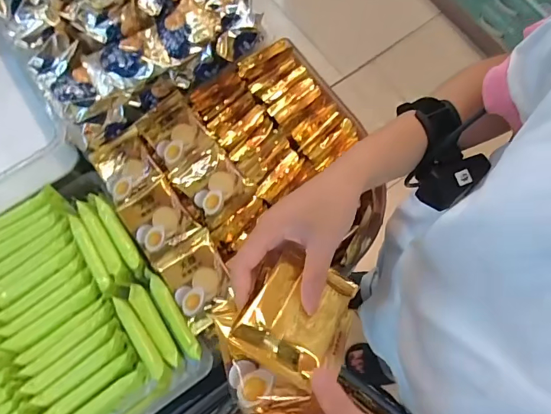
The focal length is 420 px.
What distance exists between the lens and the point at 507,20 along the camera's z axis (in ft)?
4.527

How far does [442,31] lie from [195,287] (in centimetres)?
151.8

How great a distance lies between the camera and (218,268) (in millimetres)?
465

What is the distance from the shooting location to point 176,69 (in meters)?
0.509

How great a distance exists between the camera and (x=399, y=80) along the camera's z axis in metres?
1.500

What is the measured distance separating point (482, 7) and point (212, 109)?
1319mm

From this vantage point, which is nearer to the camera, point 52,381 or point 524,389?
point 524,389

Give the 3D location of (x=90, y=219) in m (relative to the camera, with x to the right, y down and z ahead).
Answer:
(-0.215, 0.015, 0.510)

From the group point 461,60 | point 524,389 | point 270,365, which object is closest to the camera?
point 524,389

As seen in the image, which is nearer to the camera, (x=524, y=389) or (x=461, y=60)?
(x=524, y=389)

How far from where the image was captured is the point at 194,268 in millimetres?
472

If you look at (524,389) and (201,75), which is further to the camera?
(201,75)

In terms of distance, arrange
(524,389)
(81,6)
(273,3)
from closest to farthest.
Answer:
(524,389) → (81,6) → (273,3)

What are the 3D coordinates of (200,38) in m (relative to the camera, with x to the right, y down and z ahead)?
(-0.087, -0.196, 0.502)

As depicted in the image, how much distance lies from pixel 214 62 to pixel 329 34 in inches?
52.62

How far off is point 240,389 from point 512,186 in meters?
0.227

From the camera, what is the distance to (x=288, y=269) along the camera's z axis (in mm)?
334

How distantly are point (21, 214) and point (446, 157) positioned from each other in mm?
482

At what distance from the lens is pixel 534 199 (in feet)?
0.710

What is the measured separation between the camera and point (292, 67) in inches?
22.06

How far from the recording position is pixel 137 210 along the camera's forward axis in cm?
49.8

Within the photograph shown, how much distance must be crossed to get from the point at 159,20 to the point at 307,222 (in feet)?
1.104

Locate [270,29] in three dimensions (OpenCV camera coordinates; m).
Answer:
(-0.020, -0.704, 1.695)
